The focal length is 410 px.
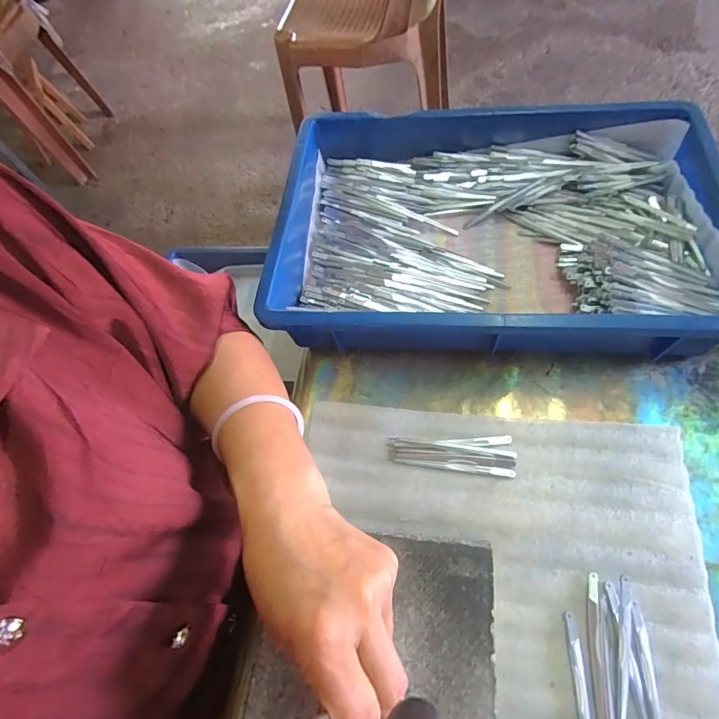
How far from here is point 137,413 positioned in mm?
271

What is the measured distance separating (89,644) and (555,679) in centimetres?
28.6

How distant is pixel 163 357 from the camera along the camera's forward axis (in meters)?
0.290

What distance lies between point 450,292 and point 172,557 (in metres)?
0.326

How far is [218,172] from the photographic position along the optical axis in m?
1.528

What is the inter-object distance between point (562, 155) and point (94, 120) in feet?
6.514

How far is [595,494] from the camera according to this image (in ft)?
1.049

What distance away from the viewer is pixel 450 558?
268mm

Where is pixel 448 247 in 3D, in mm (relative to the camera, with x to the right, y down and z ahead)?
(102, -125, 458)

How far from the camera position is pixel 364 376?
1.345 feet

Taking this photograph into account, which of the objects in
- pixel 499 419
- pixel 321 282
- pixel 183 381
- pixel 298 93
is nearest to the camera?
pixel 183 381

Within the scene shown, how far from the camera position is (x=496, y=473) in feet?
1.118

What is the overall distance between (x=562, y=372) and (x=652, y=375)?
0.081 meters

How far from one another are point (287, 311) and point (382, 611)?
0.247m

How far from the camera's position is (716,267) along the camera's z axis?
1.156 ft

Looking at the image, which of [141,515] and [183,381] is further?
[183,381]

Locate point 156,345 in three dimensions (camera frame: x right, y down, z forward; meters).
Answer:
(-0.134, -0.009, 0.285)

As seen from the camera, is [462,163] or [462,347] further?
[462,163]

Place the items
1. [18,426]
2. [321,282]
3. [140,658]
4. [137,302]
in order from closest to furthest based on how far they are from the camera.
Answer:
[18,426]
[140,658]
[137,302]
[321,282]

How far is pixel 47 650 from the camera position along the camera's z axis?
0.184 metres

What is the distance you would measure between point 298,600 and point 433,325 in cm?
22.5

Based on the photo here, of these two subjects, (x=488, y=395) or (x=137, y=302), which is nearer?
(x=137, y=302)

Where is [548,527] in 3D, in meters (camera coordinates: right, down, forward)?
(0.153, 0.135, 0.313)
